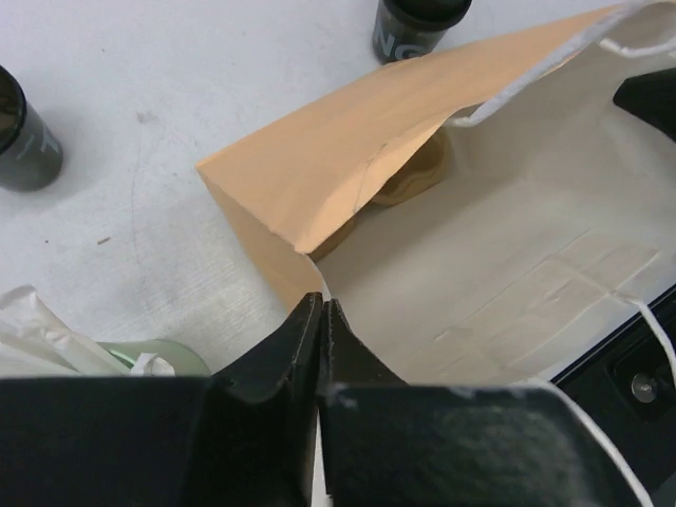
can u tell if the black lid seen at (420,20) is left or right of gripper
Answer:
right
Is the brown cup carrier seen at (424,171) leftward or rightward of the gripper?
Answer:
right
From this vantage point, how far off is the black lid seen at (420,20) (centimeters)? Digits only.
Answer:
37.0
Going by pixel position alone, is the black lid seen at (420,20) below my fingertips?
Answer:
no
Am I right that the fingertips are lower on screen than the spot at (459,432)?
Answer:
no
